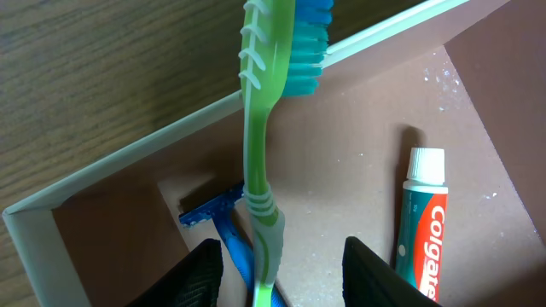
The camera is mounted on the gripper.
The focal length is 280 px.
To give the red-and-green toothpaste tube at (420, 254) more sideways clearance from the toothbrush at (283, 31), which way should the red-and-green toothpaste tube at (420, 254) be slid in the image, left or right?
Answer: right
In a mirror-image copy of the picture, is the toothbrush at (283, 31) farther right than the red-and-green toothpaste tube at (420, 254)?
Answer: yes
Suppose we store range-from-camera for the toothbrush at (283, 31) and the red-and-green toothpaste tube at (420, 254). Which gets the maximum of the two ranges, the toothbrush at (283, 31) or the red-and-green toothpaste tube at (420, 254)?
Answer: the red-and-green toothpaste tube
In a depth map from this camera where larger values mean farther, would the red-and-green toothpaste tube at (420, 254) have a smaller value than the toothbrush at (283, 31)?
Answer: no
